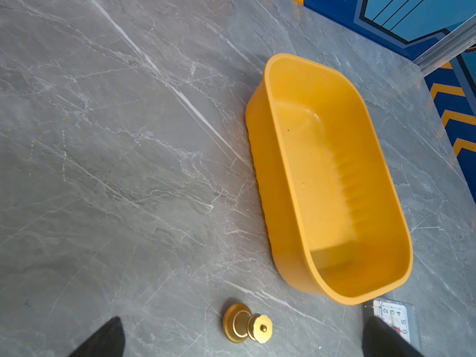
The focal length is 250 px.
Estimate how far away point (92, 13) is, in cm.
24.4
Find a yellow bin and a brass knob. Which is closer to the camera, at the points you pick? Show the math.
Yellow bin: pixel (333, 215), depth ≈ 32.7 cm
Brass knob: pixel (243, 325), depth ≈ 20.3 cm
Depths: 20.3 < 32.7
Closer to the camera: brass knob
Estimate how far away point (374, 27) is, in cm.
58.9
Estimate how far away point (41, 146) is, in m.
0.19
